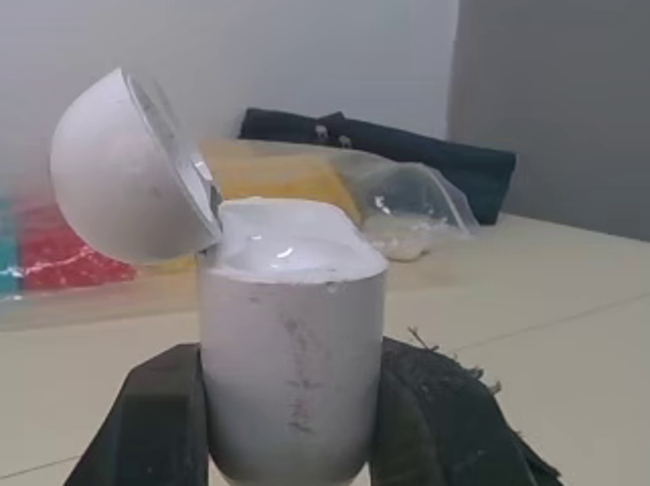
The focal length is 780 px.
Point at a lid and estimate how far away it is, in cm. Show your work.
Position in the image: (134, 189)
Edge pixels: (86, 92), (168, 257)
Span in pixels = √((168 − 86)² + (257 − 92)²) = 184 px
True span ≈ 1.9 cm
Depth = focal length × true span ÷ span in pixels = 780 × 1.9 ÷ 184 = 8.1 cm
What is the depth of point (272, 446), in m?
0.083
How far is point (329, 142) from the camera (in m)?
0.722
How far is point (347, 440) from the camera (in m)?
0.084
